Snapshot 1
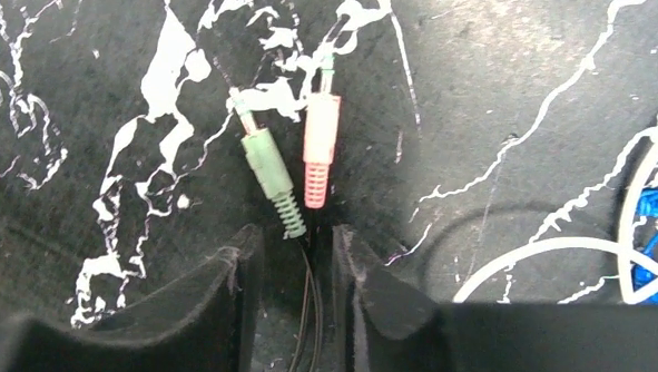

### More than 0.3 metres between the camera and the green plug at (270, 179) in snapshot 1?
No

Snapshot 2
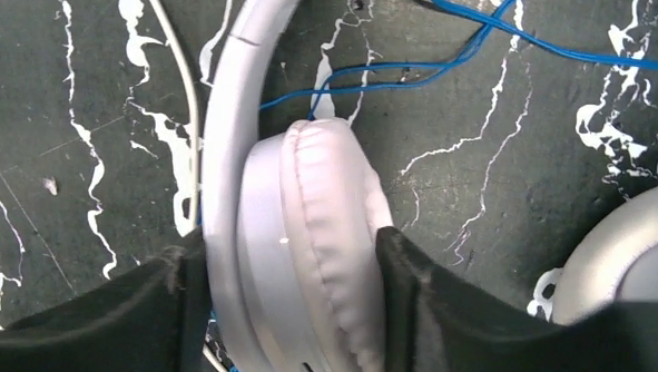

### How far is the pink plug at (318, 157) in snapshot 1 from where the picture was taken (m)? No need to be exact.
0.14 metres

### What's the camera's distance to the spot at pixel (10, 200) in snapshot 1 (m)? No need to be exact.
0.16 metres

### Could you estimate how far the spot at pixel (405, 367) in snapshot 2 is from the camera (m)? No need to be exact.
0.09 metres

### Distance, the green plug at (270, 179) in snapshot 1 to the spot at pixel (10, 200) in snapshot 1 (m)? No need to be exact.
0.09 metres

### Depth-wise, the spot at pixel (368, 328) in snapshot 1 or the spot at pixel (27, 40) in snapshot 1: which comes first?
The spot at pixel (368, 328) in snapshot 1

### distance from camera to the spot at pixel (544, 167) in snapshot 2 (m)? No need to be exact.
0.19 metres

